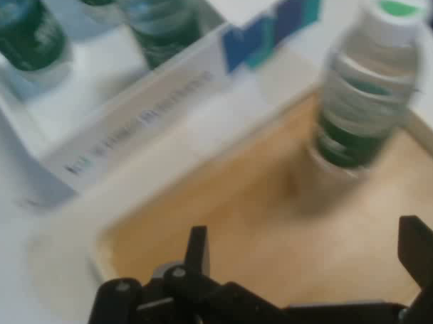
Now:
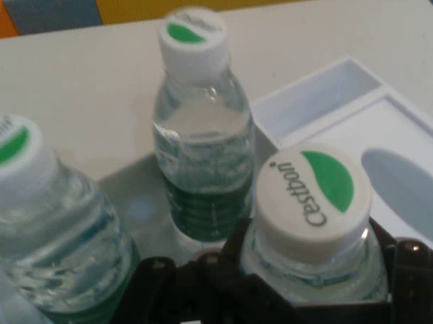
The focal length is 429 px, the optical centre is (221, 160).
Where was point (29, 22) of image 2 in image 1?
out of view
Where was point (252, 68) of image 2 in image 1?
out of view
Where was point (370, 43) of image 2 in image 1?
out of view
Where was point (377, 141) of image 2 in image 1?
out of view
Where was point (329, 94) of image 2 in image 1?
out of view
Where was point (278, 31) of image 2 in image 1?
out of view
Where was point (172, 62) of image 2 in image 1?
out of view
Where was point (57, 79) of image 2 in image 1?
out of view
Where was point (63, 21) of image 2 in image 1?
out of view
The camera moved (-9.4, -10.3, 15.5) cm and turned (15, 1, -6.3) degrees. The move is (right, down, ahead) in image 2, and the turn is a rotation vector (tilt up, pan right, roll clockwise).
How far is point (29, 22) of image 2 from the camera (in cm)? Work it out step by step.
In image 1: out of view, so can't triangulate
Depth by eye ≈ 92.2 cm
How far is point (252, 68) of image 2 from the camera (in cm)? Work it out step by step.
In image 1: out of view, so can't triangulate
Depth by eye ≈ 48.1 cm
